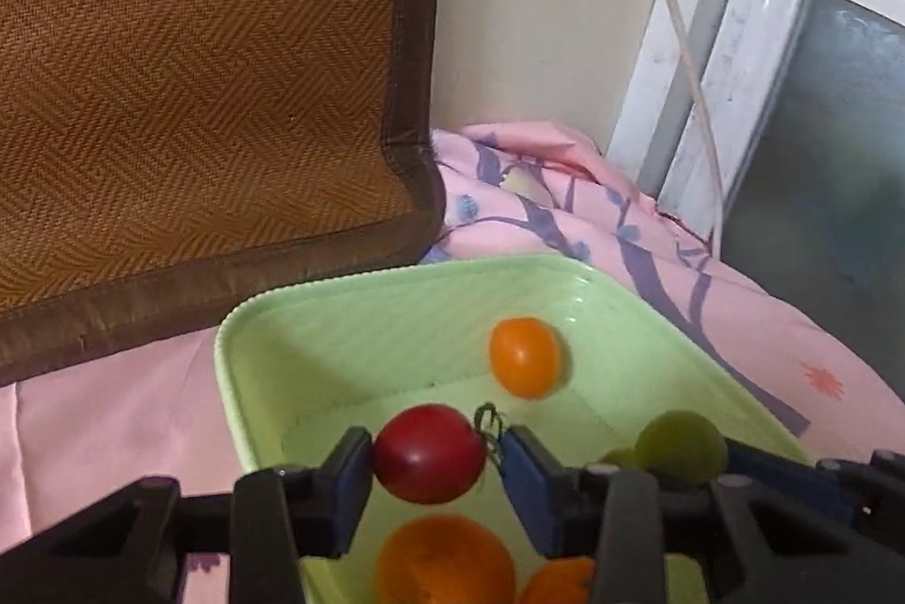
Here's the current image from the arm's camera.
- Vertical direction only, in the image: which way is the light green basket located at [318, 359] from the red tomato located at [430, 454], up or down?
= up
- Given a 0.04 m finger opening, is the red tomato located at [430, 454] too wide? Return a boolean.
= False
